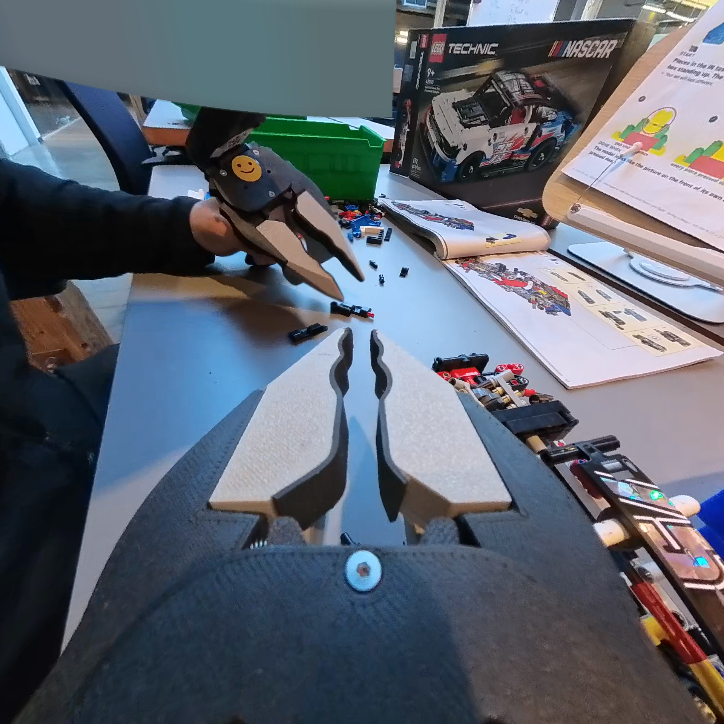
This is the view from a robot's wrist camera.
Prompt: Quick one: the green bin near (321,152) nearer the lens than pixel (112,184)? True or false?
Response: true

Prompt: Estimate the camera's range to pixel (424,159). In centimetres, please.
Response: around 72.6 centimetres

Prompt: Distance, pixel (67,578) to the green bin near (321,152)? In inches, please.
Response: around 24.4 inches

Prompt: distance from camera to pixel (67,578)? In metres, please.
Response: around 0.179 metres

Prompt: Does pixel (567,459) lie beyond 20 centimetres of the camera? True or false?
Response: false

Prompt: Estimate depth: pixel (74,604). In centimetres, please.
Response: around 13.9 centimetres

